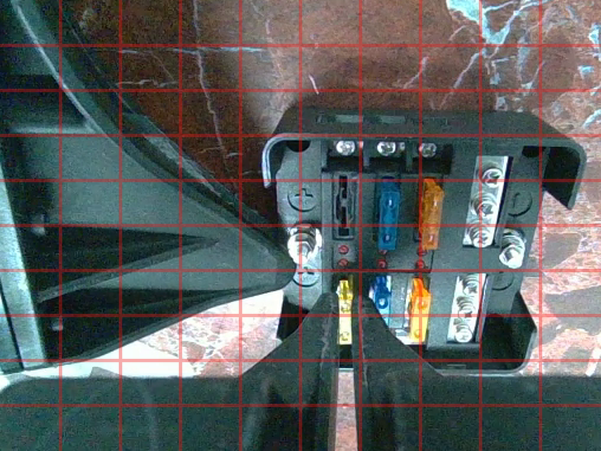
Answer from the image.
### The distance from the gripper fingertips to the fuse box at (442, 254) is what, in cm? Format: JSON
{"result_cm": 3.8}

